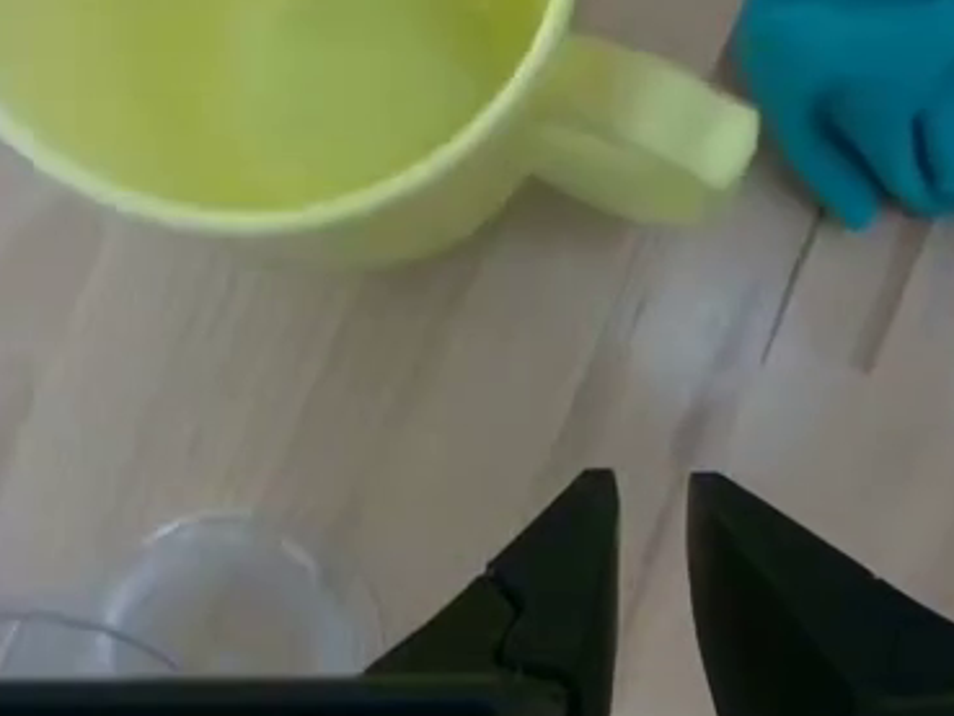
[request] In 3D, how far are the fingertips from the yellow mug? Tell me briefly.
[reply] 144 millimetres.
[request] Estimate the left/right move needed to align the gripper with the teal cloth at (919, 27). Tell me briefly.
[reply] It comes to 107 millimetres right.
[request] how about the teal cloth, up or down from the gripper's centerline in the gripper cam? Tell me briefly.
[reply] That's a move up.
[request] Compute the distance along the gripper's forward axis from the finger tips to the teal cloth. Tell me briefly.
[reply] 215 millimetres or so.
